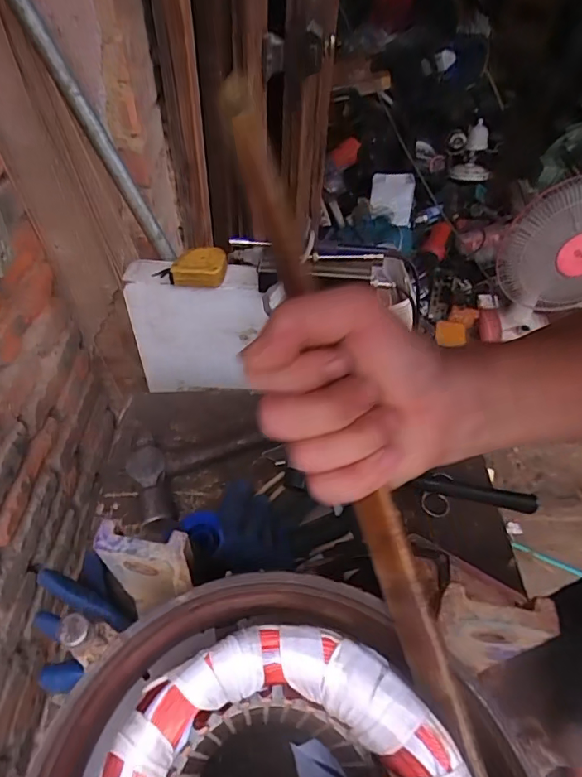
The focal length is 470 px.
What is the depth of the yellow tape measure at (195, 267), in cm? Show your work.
Opposite edges: (170, 268), (227, 267)
Physical size ~ 8.0 cm
Size in pixels = sqrt((227 - 170)**2 + (268 - 267)**2) = 57 px
Depth = focal length * physical size / size in pixels = 470 * 8.0 / 57 = 66.0 cm
